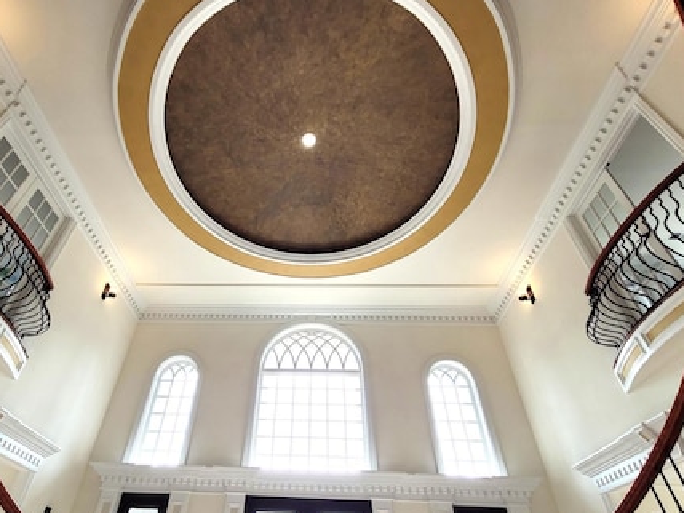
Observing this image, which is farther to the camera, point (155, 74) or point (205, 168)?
point (205, 168)

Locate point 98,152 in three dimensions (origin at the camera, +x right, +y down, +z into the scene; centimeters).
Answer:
(-258, -109, 433)

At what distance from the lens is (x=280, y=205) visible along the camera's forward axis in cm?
527

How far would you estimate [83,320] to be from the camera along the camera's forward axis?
471cm

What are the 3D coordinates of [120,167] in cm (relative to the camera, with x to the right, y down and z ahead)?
(-242, -97, 451)

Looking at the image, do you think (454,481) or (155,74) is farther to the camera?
(454,481)

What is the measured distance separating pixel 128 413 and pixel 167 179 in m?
3.05

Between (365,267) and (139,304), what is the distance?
11.1 feet

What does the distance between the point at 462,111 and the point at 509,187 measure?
3.54ft

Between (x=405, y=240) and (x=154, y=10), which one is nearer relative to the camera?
(x=154, y=10)

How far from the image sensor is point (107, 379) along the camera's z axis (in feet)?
17.1

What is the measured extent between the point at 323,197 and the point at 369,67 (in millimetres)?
1512

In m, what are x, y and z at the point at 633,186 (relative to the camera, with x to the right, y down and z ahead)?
(2.55, -0.61, 4.26)

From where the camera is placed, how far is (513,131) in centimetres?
458

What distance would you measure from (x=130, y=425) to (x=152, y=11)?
15.1 feet

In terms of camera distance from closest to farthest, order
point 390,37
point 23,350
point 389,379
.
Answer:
point 23,350, point 390,37, point 389,379

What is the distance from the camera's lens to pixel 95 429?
4.90 m

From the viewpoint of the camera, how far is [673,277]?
341cm

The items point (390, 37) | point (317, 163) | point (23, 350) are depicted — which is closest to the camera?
point (23, 350)

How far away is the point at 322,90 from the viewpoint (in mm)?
4382

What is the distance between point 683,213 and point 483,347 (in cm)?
297

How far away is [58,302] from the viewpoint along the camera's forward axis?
13.9 feet

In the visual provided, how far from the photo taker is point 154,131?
4.26 m
